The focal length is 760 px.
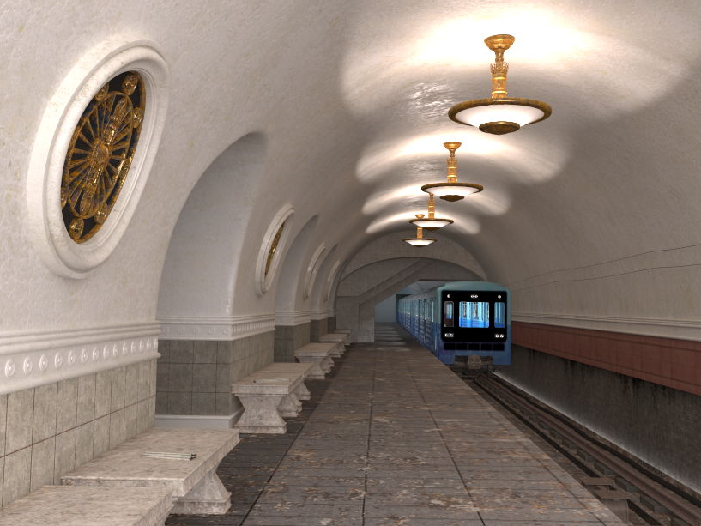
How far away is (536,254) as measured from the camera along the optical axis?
17.5m

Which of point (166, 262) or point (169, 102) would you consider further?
point (166, 262)

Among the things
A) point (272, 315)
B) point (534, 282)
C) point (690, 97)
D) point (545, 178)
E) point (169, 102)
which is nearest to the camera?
point (169, 102)

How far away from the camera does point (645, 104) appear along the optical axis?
7.95 meters

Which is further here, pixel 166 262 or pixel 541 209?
pixel 541 209

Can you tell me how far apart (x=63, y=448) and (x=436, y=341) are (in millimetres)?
18887

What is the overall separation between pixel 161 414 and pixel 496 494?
3928 millimetres

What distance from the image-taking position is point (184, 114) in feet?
15.5

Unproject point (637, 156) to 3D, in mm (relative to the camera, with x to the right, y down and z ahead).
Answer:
(3537, -1309, 9244)

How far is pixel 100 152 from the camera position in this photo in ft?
12.2

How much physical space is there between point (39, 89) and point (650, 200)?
335 inches

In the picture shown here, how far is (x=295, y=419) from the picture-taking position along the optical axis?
9.11m

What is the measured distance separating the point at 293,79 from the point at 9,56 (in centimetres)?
363

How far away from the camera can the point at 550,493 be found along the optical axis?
220 inches

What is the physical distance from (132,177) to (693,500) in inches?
321

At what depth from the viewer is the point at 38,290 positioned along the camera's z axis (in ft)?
11.4

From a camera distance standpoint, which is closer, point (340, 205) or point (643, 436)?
point (643, 436)

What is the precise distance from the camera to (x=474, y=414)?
31.8ft

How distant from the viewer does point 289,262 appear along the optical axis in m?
14.0

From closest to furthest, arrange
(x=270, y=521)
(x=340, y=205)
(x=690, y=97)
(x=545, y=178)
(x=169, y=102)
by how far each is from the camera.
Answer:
(x=169, y=102) → (x=270, y=521) → (x=690, y=97) → (x=545, y=178) → (x=340, y=205)

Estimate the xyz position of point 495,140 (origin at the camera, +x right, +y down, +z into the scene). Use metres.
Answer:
(2.26, -1.91, 11.76)

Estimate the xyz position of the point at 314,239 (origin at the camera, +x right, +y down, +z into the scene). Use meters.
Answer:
(-0.66, -0.43, 14.10)

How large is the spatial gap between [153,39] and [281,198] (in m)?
5.25
